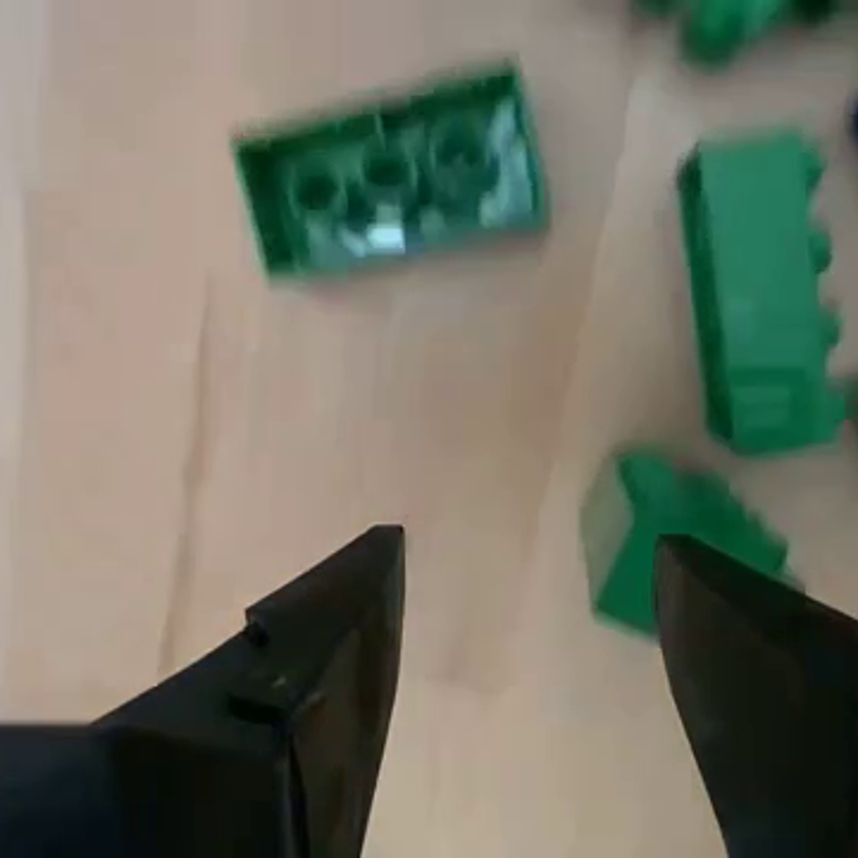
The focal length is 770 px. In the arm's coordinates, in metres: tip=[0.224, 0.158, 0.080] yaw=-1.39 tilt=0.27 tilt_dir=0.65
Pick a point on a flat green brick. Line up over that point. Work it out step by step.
Flat green brick: at (392, 165)
Spot straight below the gripper: (553, 474)
Gap right in the picture ≈ -0.035 m
Gap up in the picture ≈ 0.071 m
Picture right, in the arm's axes = (cos(yaw), sin(yaw)) = (cos(-1.39), sin(-1.39)) = (0.180, -0.984)
Picture up, in the arm's axes = (-sin(yaw), cos(yaw)) = (0.984, 0.180)
Move = gap right · picture right + gap up · picture up = -0.035 · (0.180, -0.984) + 0.071 · (0.984, 0.180) = (0.064, 0.047) m
New position = tip + move = (0.224, 0.158) + (0.064, 0.047) = (0.288, 0.205) m
Distance to move = √(0.064² + 0.047²) = 0.079 m
Lined up before moving (within 0.02 m)? 0.079 ≥ 0.02, so no
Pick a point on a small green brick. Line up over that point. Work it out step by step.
Small green brick: at (632, 556)
Spot straight below the gripper: (553, 474)
Gap right in the picture ≈ 0.016 m
Gap up in the picture ≈ -0.007 m
Picture right, in the arm's axes = (cos(yaw), sin(yaw)) = (cos(-1.39), sin(-1.39)) = (0.180, -0.984)
Picture up, in the arm's axes = (-sin(yaw), cos(yaw)) = (0.984, 0.180)
Move = gap right · picture right + gap up · picture up = 0.016 · (0.180, -0.984) + (-0.007) · (0.984, 0.180) = (-0.004, -0.017) m
New position = tip + move = (0.224, 0.158) + (-0.004, -0.017) = (0.220, 0.141) m
Distance to move = √((-0.004)² + (-0.017)²) = 0.017 m
Lined up before moving (within 0.02 m)? 0.017 < 0.02, so yes
